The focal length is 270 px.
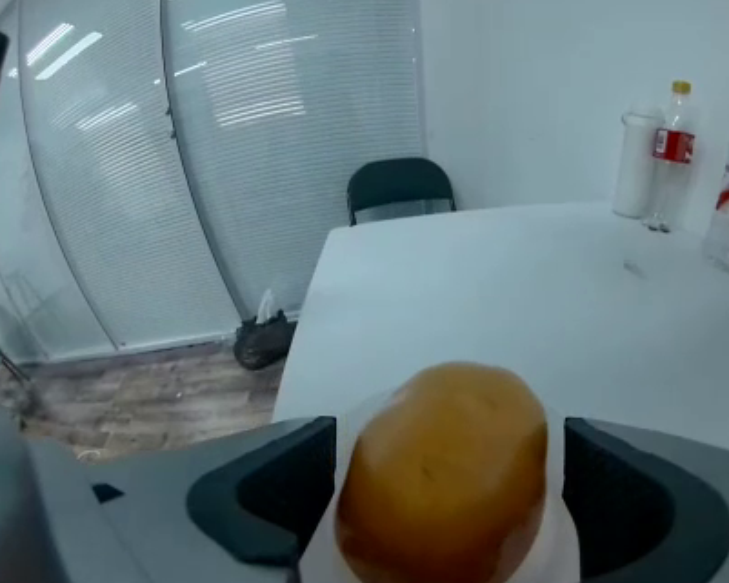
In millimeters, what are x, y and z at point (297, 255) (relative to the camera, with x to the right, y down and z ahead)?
(-345, -182, 1440)

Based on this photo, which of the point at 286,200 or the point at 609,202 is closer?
the point at 609,202

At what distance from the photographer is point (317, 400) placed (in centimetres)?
19.6

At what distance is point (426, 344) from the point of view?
0.217 metres

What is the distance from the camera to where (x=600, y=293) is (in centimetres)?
21.0

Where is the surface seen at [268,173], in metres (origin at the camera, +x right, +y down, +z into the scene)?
(-0.464, -0.535, 1.253)

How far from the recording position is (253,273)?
149.2 centimetres

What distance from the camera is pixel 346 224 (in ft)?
4.442

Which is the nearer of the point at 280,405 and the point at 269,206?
the point at 280,405

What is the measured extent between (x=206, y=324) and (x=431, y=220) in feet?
5.249

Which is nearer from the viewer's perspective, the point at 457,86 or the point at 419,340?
the point at 419,340

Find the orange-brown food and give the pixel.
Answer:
(446, 478)

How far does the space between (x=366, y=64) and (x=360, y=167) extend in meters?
0.459

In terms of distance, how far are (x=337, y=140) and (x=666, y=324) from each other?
4.288ft

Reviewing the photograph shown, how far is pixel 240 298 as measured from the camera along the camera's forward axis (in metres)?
1.566

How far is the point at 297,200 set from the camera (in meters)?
1.309

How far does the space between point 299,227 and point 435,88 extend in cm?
89.9

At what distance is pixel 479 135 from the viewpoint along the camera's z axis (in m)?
0.963
